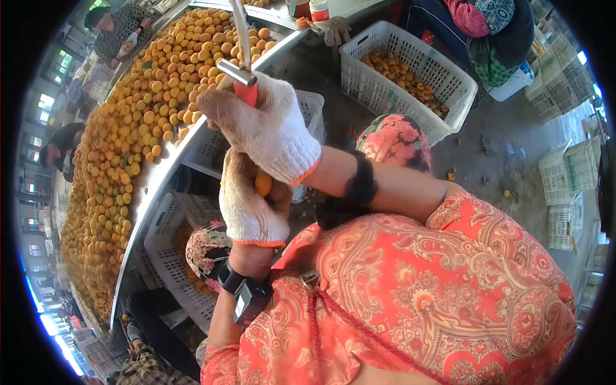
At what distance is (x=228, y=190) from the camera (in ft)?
0.64

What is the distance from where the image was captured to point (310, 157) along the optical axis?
0.18 metres

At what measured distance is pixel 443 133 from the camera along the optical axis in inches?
22.43

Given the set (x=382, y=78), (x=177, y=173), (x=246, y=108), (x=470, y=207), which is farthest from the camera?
(x=177, y=173)

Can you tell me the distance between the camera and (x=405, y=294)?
127 mm

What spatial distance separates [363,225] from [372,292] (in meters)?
0.08

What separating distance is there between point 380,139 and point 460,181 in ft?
2.39

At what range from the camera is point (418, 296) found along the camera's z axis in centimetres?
12.0

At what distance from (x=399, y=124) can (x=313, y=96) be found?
35.8 cm

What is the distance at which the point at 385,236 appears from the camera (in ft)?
0.59

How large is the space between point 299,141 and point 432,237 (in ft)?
0.50

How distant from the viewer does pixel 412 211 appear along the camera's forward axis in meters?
0.22

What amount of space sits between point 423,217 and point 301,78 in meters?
0.94

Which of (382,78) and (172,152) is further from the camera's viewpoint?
(382,78)

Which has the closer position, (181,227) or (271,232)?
(271,232)

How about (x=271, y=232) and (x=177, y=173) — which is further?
(x=177, y=173)

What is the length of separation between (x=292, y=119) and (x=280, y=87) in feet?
0.10

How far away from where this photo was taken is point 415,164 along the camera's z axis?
330 millimetres

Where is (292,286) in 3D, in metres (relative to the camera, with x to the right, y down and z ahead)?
(-0.024, 0.107, 0.198)

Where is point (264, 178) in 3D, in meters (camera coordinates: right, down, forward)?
(-0.056, -0.013, 0.217)

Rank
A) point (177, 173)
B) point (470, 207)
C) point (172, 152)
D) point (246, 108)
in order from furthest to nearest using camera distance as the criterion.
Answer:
point (177, 173) → point (172, 152) → point (470, 207) → point (246, 108)

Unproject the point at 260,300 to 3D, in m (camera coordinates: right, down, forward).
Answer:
(-0.058, 0.119, 0.181)

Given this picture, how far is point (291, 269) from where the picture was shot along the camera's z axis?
9.22 inches
